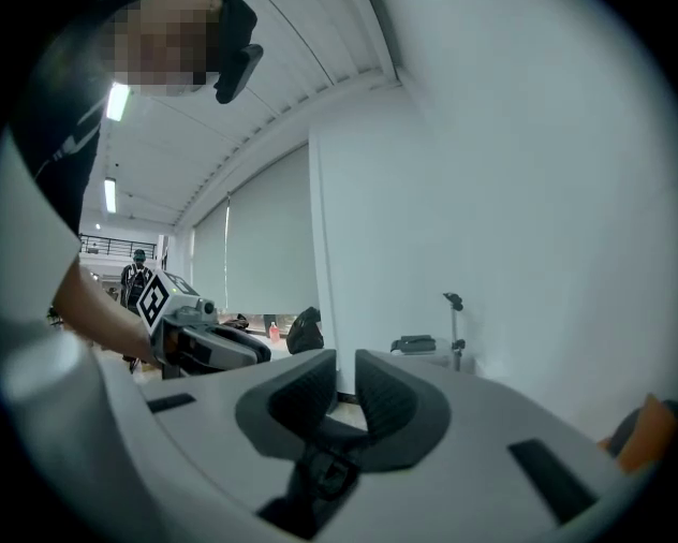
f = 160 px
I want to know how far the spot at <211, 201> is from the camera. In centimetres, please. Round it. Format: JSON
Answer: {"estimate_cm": 233}
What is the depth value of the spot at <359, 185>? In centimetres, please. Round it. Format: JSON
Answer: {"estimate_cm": 106}
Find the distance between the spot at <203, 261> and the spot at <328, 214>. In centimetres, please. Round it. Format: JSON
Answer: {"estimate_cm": 282}
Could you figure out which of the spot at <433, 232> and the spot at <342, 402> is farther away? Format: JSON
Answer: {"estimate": "spot at <342, 402>"}
